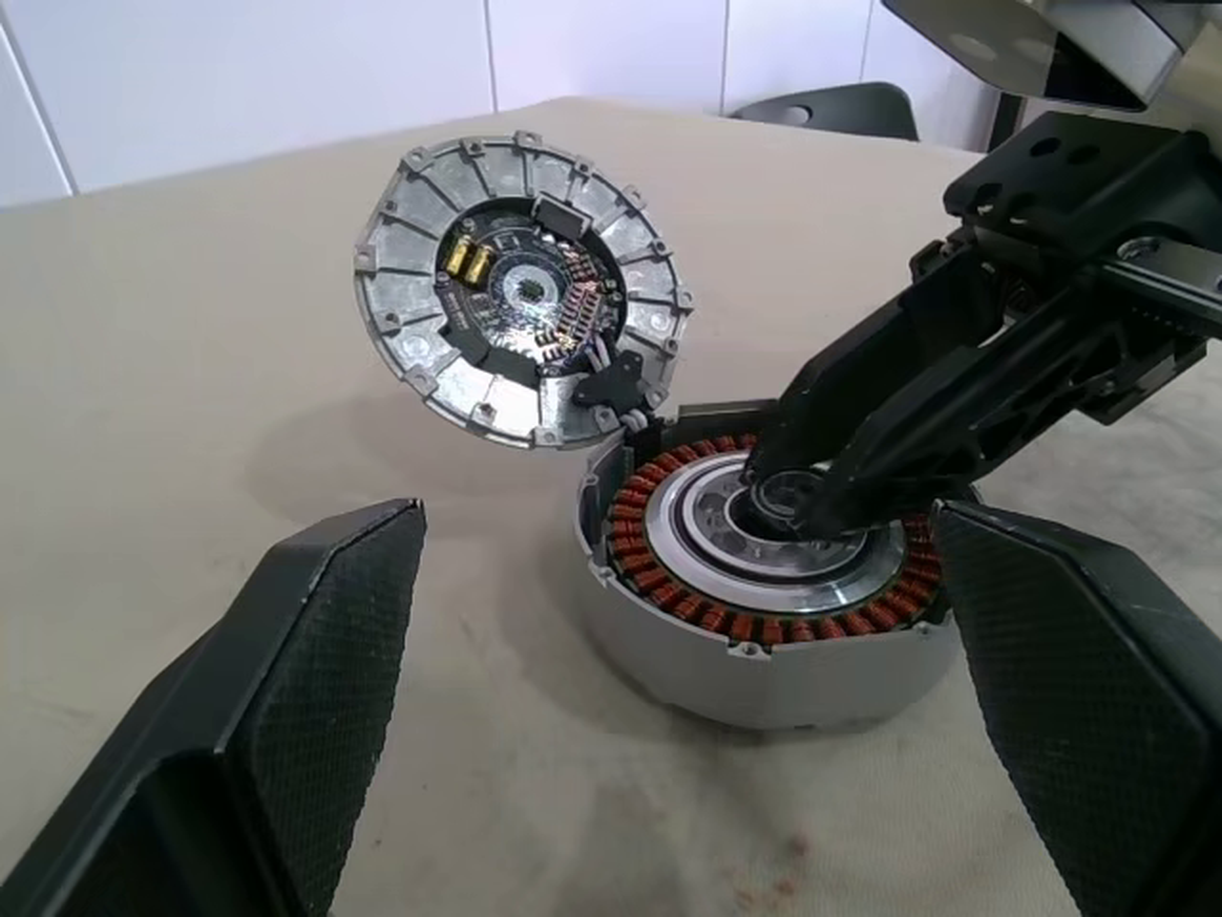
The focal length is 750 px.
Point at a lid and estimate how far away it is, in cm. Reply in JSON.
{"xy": [430, 249], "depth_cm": 19.2}
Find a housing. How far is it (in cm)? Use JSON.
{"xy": [764, 671], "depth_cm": 14.0}
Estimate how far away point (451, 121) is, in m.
0.730
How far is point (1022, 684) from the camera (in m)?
0.081
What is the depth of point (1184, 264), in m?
0.127
